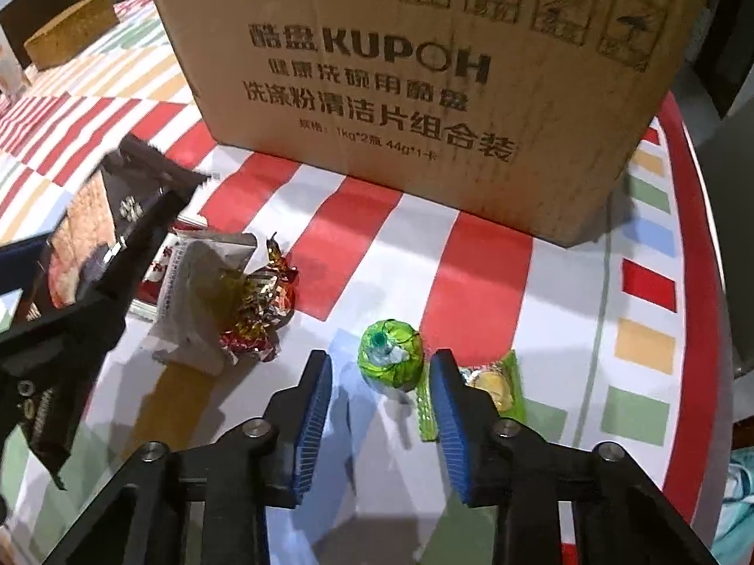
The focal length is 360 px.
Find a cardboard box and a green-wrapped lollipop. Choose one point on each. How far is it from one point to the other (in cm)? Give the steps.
Cardboard box: pixel (470, 50), depth ≈ 10.1 cm
Green-wrapped lollipop: pixel (389, 349), depth ≈ 12.7 cm
Offset across the image ≈ 10.4 cm
Depth offset = 12.7 - 10.1 = 2.6 cm
Distance = sqrt(offset across the image^2 + depth offset^2) = sqrt(10.4^2 + 2.6^2) = 10.7 cm
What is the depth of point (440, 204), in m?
0.185
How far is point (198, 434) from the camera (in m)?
0.130
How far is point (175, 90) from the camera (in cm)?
26.7
